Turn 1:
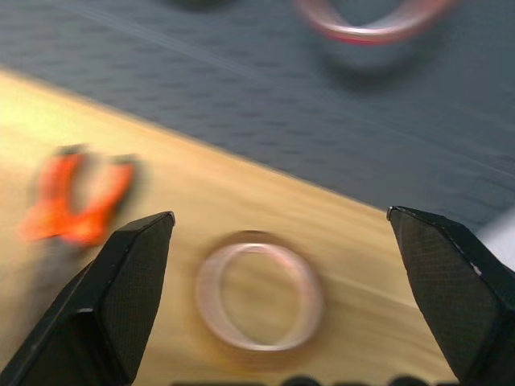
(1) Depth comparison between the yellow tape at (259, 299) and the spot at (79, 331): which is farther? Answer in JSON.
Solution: {"value": "yellow tape at (259, 299)"}
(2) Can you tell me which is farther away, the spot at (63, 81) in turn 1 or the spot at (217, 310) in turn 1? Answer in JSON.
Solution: {"value": "spot at (63, 81) in turn 1"}
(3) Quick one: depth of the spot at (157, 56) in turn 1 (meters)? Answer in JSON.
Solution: {"value_m": 0.267}
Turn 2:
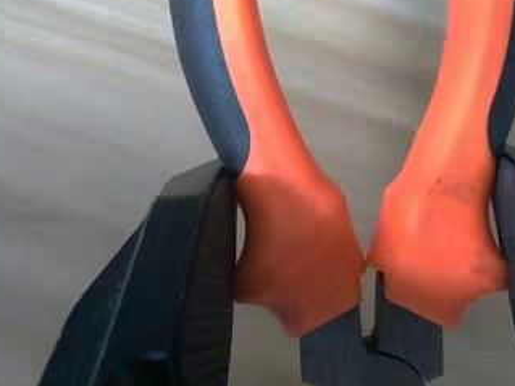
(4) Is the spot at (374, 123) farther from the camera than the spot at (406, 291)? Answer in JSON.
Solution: {"value": true}
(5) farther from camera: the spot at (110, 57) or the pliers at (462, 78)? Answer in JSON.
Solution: {"value": "spot at (110, 57)"}
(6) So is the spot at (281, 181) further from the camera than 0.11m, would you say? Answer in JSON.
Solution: {"value": false}
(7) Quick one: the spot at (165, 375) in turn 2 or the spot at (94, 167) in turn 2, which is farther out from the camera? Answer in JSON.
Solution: {"value": "spot at (94, 167) in turn 2"}
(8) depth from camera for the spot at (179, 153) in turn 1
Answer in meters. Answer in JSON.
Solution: {"value_m": 0.310}
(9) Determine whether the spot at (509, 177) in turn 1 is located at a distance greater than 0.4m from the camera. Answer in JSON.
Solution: {"value": false}
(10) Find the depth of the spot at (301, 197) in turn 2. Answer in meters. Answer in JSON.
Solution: {"value_m": 0.087}
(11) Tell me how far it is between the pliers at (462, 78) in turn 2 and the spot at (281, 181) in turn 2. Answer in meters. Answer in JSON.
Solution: {"value_m": 0.029}
